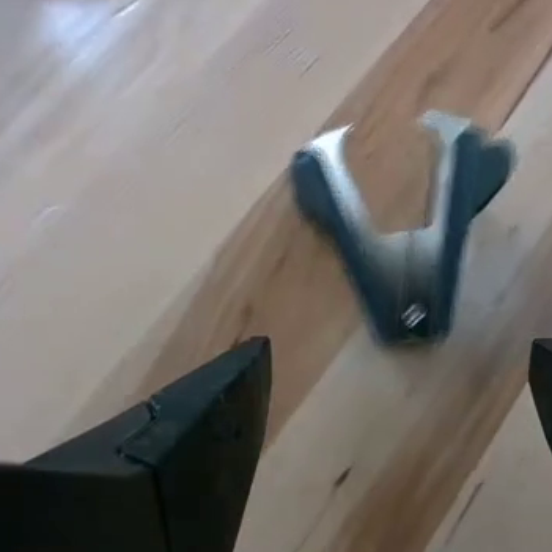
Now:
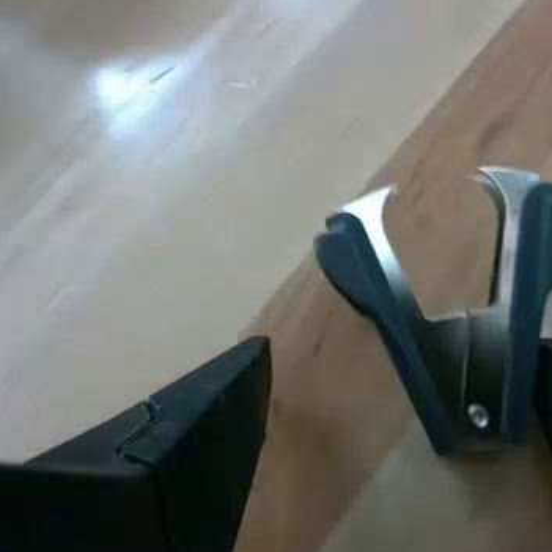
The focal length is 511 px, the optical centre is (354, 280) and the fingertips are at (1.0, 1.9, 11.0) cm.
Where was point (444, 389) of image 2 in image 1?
[387, 294]
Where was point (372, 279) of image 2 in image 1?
[333, 205]
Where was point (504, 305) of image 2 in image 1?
[437, 227]
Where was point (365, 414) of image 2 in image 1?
[321, 318]
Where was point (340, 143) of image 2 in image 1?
[300, 83]
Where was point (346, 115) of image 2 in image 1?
[306, 57]
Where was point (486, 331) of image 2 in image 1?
[423, 246]
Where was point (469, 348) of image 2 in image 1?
[408, 260]
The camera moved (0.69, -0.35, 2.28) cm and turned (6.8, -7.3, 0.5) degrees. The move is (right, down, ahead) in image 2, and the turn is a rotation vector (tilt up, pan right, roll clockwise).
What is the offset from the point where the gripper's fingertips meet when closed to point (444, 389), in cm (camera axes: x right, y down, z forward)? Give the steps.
In image 1: (387, 294)
Lens distortion: small
With the camera's turn undone = (387, 294) rotated by (-6.8, 7.3, -0.5) degrees = (454, 355)
Shift in y = 355 − 389 = -34 px
Pixels from centre = 355 − 280 = 75 px
Depth = (focal length × move down − pixels from centre × move ahead) / shift = (511 × (-0.35) − 75 × 2.28) / (-34) = (-178.85 − 171) / (-34) = -349.85 / (-34) = 10.3 cm
Right of the camera = (x − centre x) × depth / focal length = (444 − 354) × 10.3 / 511 = 1.8 cm
Down from the camera = (y − centre y) × depth / focal length = (389 − 280) × 10.3 / 511 = 2.2 cm
From the fingertips = (right, down, depth) − fingertips = (1.8, 2.2, 10.3) − (1.0, 1.9, 11.0) = (0.8, 0.3, -0.7) cm
Between the fingers? yes
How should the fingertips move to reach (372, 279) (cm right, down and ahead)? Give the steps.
In image 1: (333, 205)
Lens distortion: small
With the camera's turn undone = (333, 205) rotated by (-6.8, 7.3, -0.5) degrees = (398, 266)
Shift in x = 398 − 372 = 26 px
Pixels from centre = 398 − 354 = 44 px
Depth = (focal length × move right − pixels from centre × move ahead) / shift = (511 × 0.69 − 44 × 2.28) / 26 = (352.59 − 100.32) / 26 = 252.27 / 26 = 9.7 cm
Right of the camera = (x − centre x) × depth / focal length = (372 − 354) × 9.7 / 511 = 0.3 cm
Down from the camera = (y − centre y) × depth / focal length = (279 − 280) × 9.7 / 511 = 0.0 cm
From the fingertips = (right, down, depth) − fingertips = (0.3, 0.0, 9.7) − (1.0, 1.9, 11.0) = (-0.7, -1.9, -1.3) cm
Between the fingers? no
